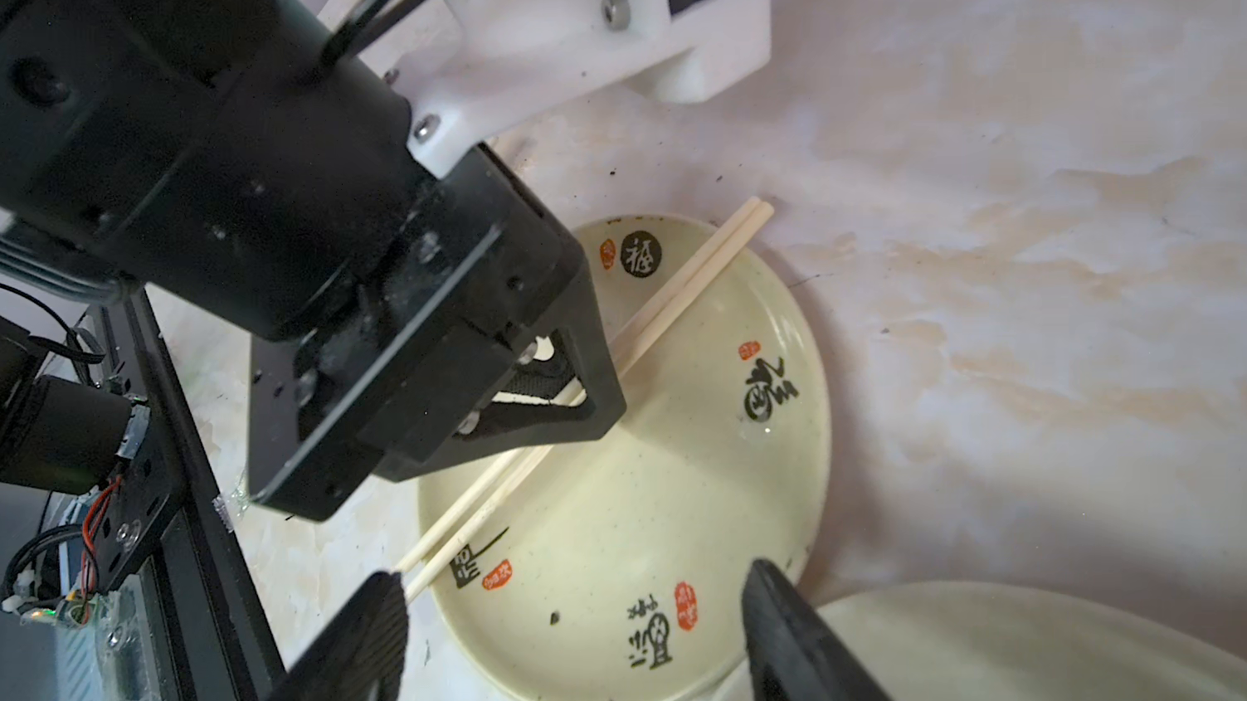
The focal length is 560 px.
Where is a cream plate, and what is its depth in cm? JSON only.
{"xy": [587, 599], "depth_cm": 17.4}
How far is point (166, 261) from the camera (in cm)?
9.5
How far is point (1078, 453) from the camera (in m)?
0.132
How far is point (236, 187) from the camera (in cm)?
9.3
